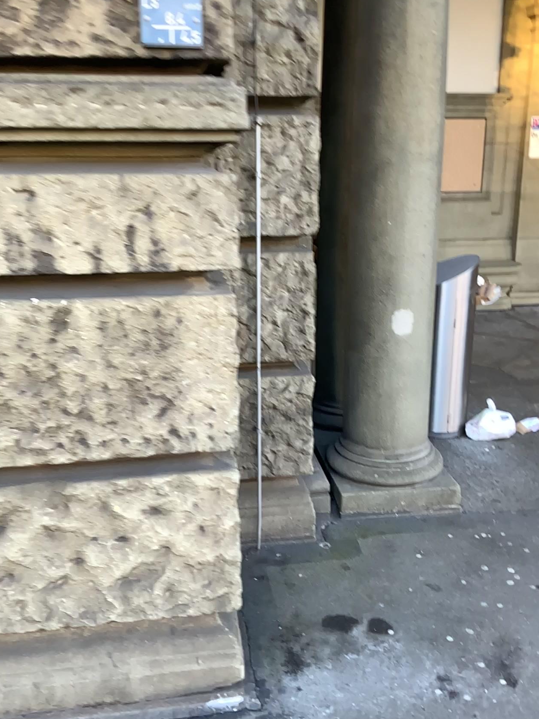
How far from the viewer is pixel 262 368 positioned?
2749 mm

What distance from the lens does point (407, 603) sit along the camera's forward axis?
2541mm

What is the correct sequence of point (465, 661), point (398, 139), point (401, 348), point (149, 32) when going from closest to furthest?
1. point (149, 32)
2. point (465, 661)
3. point (398, 139)
4. point (401, 348)

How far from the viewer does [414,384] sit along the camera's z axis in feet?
10.3

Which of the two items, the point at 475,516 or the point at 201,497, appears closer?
the point at 201,497

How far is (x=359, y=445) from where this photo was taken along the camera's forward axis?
3.33m

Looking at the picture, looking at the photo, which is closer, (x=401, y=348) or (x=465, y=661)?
(x=465, y=661)

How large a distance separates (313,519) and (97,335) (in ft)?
5.40

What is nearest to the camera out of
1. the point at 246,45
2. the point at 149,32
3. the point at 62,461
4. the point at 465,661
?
the point at 149,32

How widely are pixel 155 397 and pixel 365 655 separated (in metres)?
1.15

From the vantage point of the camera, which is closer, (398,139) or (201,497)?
(201,497)

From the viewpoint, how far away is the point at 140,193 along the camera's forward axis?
1.69 meters

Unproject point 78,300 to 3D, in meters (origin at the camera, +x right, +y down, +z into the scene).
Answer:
(-0.49, -0.15, 1.74)

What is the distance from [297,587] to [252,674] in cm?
48

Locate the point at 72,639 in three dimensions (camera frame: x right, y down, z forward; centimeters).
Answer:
(-58, 82, 205)

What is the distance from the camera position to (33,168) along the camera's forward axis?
1.67 m

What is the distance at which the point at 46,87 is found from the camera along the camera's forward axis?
1.58 metres

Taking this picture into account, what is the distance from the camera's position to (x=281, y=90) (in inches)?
96.3

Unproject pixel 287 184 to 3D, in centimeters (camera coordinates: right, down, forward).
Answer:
(7, -67, 258)

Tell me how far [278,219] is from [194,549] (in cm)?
127

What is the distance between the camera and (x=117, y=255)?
171cm

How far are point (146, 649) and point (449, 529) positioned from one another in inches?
59.7

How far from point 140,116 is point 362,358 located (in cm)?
180
